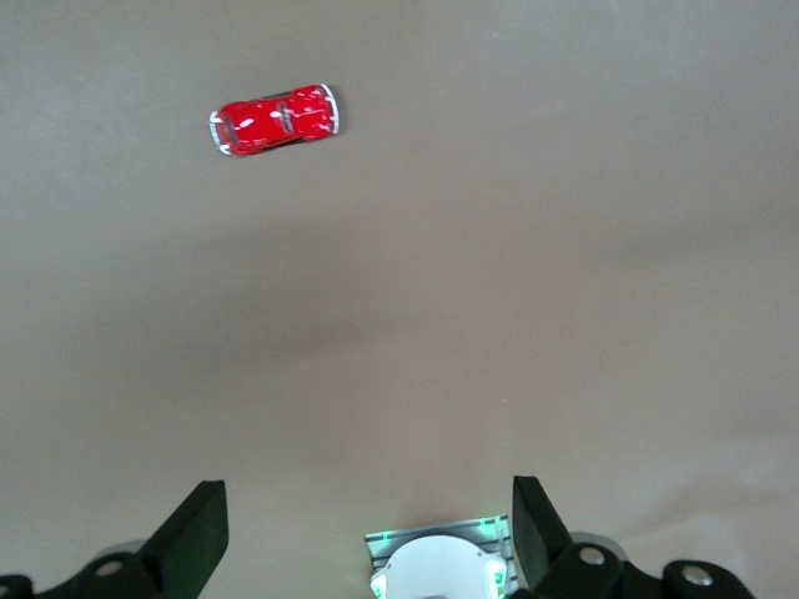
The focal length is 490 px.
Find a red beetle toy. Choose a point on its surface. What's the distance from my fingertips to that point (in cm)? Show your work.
Where the fingertips would meet: pixel (373, 487), depth ≈ 16.4 cm
Red beetle toy: pixel (275, 117), depth ≈ 43.2 cm
Ahead = object depth − fingertip depth = 43.2 − 16.4 = 26.8 cm
Right of the fingertips ≈ -10.5 cm
Down from the fingertips ≈ -23.0 cm
Distance = √(ahead² + right² + down²) = √(26.8² + (-10.5)² + (-23.0)²) = 36.8 cm
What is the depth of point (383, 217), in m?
0.488
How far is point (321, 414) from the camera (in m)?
0.574
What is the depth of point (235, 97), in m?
0.447
